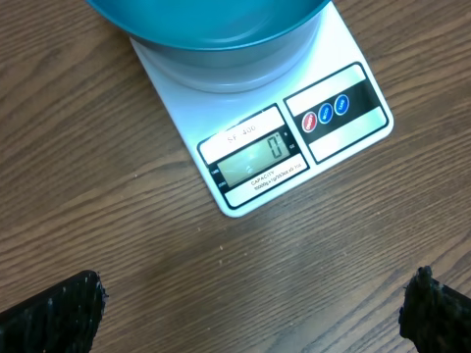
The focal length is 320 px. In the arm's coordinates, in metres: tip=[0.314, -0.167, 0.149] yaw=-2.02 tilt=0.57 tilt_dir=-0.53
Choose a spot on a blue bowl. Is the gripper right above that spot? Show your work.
Blue bowl: pixel (189, 25)
Going straight down, the gripper lands at: (247, 243)
Gap right in the image ≈ -0.042 m
Gap up in the image ≈ 0.150 m
Image right, in the arm's axes = (cos(yaw), sin(yaw)) = (cos(-2.02), sin(-2.02)) = (-0.434, -0.901)
Image up, in the arm's axes = (-sin(yaw), cos(yaw)) = (0.901, -0.434)
Move = gap right * image right + gap up * image up = -0.042 * (-0.434, -0.901) + 0.150 * (0.901, -0.434) = (0.153, -0.027) m
New position = tip + move = (0.314, -0.167) + (0.153, -0.027) = (0.467, -0.194) m
Length of the move = sqrt(0.153^2 + (-0.027)^2) = 0.155 m
Lined up (within 0.02 m)? 0.155 >= 0.02, so no
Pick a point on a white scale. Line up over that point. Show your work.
White scale: pixel (274, 117)
Going straight down, the gripper lands at: (247, 243)
Gap right in the image ≈ 0.018 m
Gap up in the image ≈ 0.094 m
Image right, in the arm's axes = (cos(yaw), sin(yaw)) = (cos(-2.02), sin(-2.02)) = (-0.434, -0.901)
Image up, in the arm's axes = (-sin(yaw), cos(yaw)) = (0.901, -0.434)
Move = gap right * image right + gap up * image up = 0.018 * (-0.434, -0.901) + 0.094 * (0.901, -0.434) = (0.077, -0.057) m
New position = tip + move = (0.314, -0.167) + (0.077, -0.057) = (0.391, -0.224) m
Length of the move = sqrt(0.077^2 + (-0.057)^2) = 0.096 m
Lined up before the move (within 0.02 m)? 0.096 >= 0.02, so no
